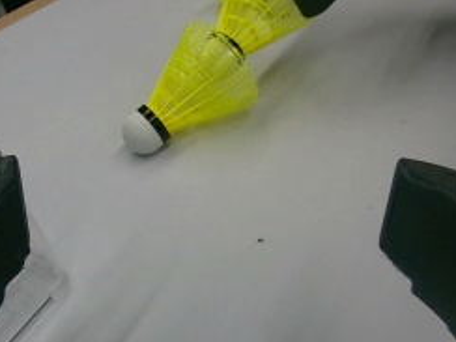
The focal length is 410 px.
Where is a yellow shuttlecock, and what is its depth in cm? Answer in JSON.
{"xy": [262, 17], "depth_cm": 25.2}
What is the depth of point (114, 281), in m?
0.193
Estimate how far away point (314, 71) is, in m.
0.295
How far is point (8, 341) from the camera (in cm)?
17.6
